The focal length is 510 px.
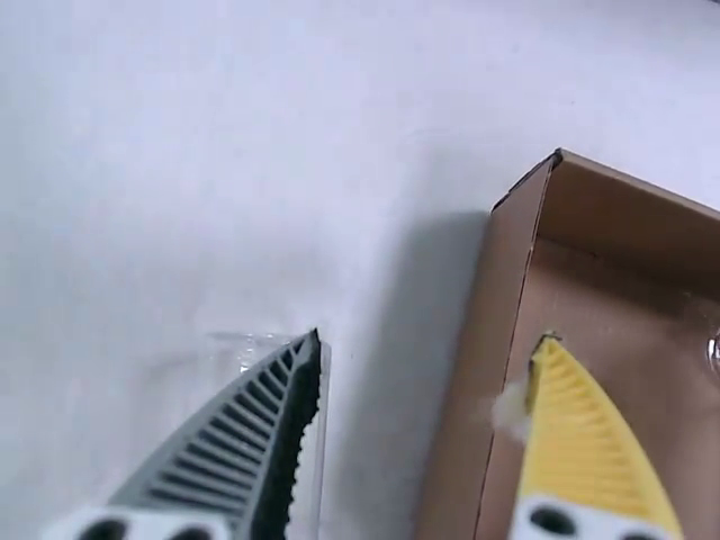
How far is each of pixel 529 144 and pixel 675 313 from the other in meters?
0.100

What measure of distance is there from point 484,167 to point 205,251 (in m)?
0.128

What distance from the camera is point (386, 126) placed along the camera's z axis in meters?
0.229

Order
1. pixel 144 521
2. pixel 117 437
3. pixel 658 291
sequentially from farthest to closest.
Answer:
pixel 658 291 > pixel 117 437 > pixel 144 521

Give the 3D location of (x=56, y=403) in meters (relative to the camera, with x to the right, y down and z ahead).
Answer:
(-0.100, 0.043, 0.167)

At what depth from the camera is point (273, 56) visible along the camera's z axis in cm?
23.0

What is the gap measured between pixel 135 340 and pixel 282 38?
14.9 centimetres

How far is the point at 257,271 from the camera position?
19.5cm

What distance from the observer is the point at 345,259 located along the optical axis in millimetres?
204

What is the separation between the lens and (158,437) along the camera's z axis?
0.170 metres

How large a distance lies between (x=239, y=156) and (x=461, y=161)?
99 mm

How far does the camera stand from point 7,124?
7.71 inches

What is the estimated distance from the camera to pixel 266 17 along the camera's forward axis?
0.237 m

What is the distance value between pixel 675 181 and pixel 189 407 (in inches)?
9.60

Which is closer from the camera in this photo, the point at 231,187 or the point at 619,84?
the point at 231,187

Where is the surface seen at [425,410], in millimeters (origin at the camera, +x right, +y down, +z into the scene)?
(24, 52, 190)

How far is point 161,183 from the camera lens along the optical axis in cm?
20.0

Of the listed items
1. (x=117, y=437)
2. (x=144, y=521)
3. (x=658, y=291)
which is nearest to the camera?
(x=144, y=521)

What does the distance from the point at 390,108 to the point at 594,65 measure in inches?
4.63

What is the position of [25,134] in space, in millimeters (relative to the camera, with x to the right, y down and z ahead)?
(-129, -53, 196)

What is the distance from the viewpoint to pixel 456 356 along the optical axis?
19.9cm

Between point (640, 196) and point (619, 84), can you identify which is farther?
point (619, 84)
